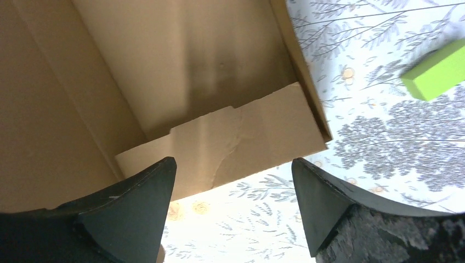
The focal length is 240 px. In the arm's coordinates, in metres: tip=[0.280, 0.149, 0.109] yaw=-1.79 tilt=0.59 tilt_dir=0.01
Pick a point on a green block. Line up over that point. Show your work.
Green block: at (438, 73)
Going straight down, the gripper lands at: (243, 137)
Error right in the image ~ 0.156 m
Error up in the image ~ 0.050 m
Image right, in the arm's axes = (cos(yaw), sin(yaw)) = (cos(-1.79), sin(-1.79)) = (-0.217, -0.976)
Image up, in the arm's axes = (-sin(yaw), cos(yaw)) = (0.976, -0.217)
Move = error right * image right + error up * image up = 0.156 * (-0.217, -0.976) + 0.050 * (0.976, -0.217) = (0.015, -0.163) m
New position = tip + move = (0.280, 0.149) + (0.015, -0.163) = (0.295, -0.014) m
Distance to move = sqrt(0.015**2 + (-0.163)**2) = 0.164 m
Lined up before moving (within 0.02 m)? 0.164 >= 0.02, so no
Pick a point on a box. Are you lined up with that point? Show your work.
Box: at (144, 79)
Going straight down, the gripper lands at: (243, 137)
Error right in the image ~ -0.113 m
Error up in the image ~ 0.043 m
Image right, in the arm's axes = (cos(yaw), sin(yaw)) = (cos(-1.79), sin(-1.79)) = (-0.217, -0.976)
Image up, in the arm's axes = (-sin(yaw), cos(yaw)) = (0.976, -0.217)
Move = error right * image right + error up * image up = -0.113 * (-0.217, -0.976) + 0.043 * (0.976, -0.217) = (0.066, 0.101) m
New position = tip + move = (0.280, 0.149) + (0.066, 0.101) = (0.346, 0.250) m
Distance to move = sqrt(0.066**2 + 0.101**2) = 0.121 m
Lined up (within 0.02 m)? 0.121 >= 0.02, so no
